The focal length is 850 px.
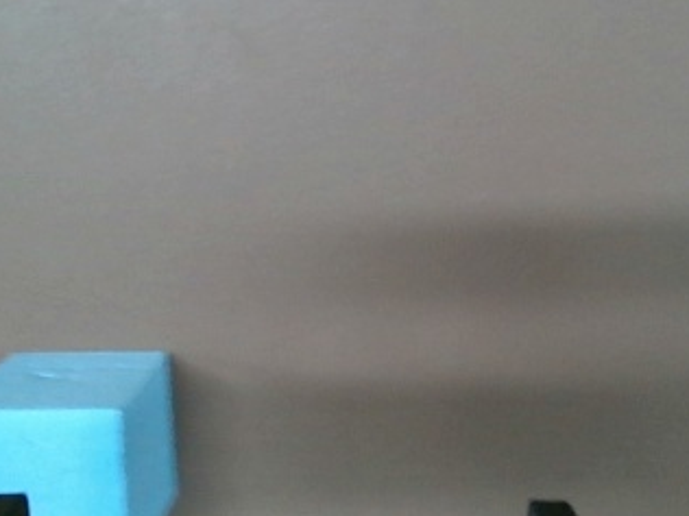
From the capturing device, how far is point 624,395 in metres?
0.321

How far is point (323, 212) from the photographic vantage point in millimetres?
312

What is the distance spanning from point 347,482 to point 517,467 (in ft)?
0.215

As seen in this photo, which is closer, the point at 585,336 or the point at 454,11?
the point at 454,11

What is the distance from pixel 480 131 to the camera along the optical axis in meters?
0.304

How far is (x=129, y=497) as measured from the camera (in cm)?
27.5

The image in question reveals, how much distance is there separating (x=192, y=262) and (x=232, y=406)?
0.058 m

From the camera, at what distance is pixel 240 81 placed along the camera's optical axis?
303 millimetres

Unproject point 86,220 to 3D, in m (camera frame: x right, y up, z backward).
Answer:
(-0.097, 0.014, -0.315)

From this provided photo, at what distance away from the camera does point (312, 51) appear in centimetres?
30.0

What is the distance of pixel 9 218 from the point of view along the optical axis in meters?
0.316

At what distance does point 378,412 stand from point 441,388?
1.02 inches

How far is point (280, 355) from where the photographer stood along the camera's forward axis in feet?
1.060

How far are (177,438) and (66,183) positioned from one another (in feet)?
0.350

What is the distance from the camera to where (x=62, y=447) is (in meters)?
0.268

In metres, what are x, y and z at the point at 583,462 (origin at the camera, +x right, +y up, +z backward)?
(0.091, -0.078, -0.327)

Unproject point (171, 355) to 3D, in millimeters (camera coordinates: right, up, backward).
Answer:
(-66, -37, -324)

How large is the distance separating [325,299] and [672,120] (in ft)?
0.465

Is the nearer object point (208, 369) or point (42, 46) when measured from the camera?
point (42, 46)

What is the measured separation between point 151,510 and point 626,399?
0.586ft
